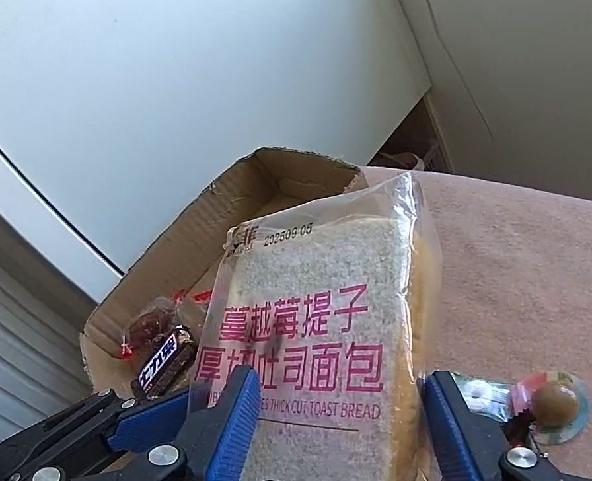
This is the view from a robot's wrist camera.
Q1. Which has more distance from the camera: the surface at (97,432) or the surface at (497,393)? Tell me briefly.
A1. I'd go with the surface at (497,393).

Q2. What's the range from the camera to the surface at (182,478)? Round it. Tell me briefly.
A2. Depth: 7 centimetres.

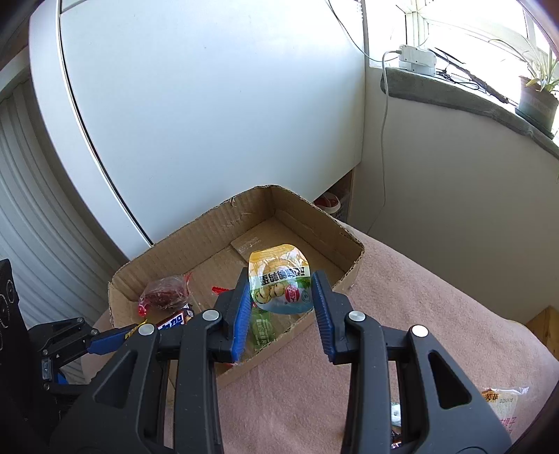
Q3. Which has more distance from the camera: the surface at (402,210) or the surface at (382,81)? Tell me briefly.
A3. I'd go with the surface at (402,210).

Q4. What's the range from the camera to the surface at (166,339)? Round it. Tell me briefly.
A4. Depth: 6 centimetres.

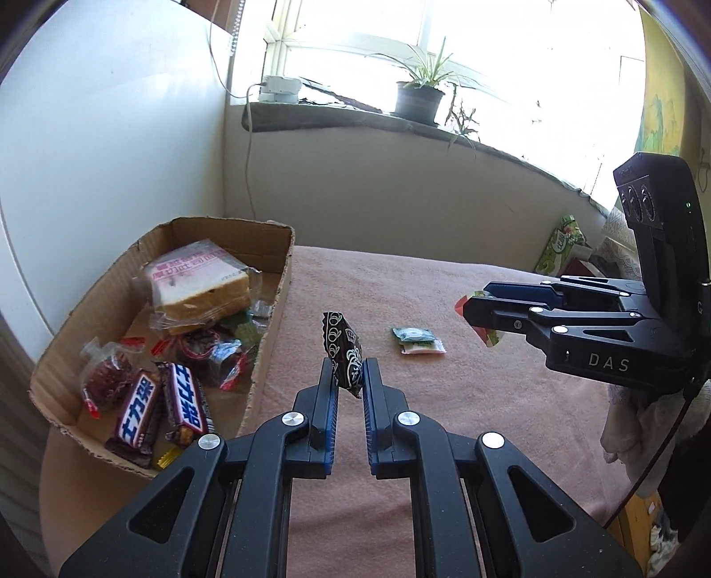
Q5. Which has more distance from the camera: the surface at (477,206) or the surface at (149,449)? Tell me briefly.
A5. I'd go with the surface at (477,206).

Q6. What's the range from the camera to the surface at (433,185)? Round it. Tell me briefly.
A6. Depth: 72 centimetres.

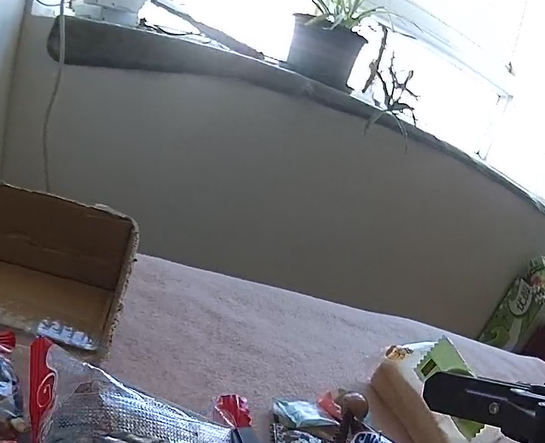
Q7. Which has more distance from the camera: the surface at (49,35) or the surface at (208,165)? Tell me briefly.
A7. I'd go with the surface at (208,165).

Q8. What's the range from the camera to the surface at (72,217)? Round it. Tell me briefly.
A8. Depth: 30 centimetres.

